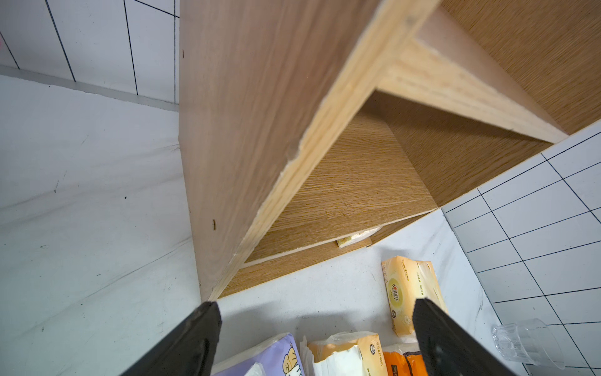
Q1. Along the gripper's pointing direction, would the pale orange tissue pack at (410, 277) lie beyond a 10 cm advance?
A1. Yep

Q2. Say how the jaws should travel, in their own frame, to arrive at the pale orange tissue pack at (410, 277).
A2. 18.7 cm right, 22.3 cm down and 21.5 cm forward

